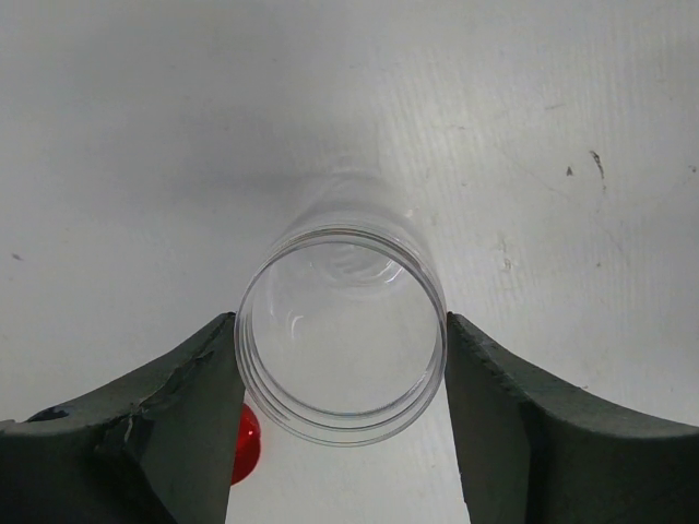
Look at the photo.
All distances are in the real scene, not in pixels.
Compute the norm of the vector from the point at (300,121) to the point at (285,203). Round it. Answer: My estimate is 4 cm.
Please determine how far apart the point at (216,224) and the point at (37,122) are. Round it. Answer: The distance is about 10 cm.
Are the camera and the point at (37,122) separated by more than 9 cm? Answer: Yes.
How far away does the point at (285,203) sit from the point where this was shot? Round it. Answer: About 25 cm from the camera.
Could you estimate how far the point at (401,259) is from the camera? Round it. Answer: It's 25 cm away.
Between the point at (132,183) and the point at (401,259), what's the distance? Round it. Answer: Estimated: 14 cm.
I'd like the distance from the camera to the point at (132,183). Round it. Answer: I'd estimate 24 cm.
